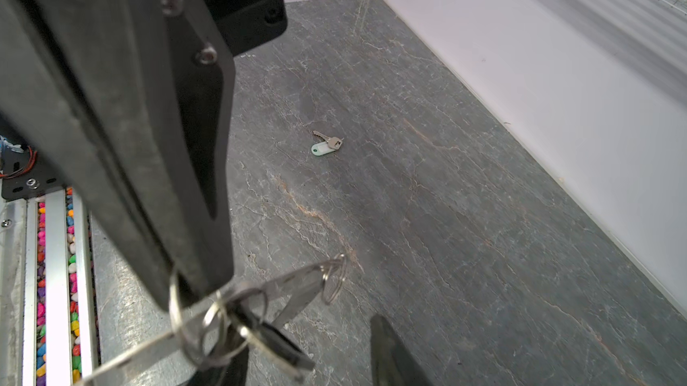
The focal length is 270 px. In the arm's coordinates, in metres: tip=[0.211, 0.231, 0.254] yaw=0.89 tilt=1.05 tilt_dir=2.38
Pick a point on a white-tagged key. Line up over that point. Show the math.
White-tagged key: pixel (330, 145)
Where the gripper would land: (276, 354)
Error right in the picture ≈ 0.073 m
Error up in the picture ≈ 0.278 m
Picture right, in the arm's axes = (cos(yaw), sin(yaw)) = (cos(0.89), sin(0.89)) = (0.629, 0.777)
Picture up, in the arm's axes = (-sin(yaw), cos(yaw)) = (-0.777, 0.629)
Move = error right · picture right + error up · picture up = 0.073 · (0.629, 0.777) + 0.278 · (-0.777, 0.629) = (-0.170, 0.232) m
Target = tip + move = (0.211, 0.231) + (-0.170, 0.232) = (0.041, 0.463) m
Distance to move = √((-0.170)² + 0.232²) = 0.288 m
Lined up before the move (within 0.02 m)? 0.288 ≥ 0.02, so no
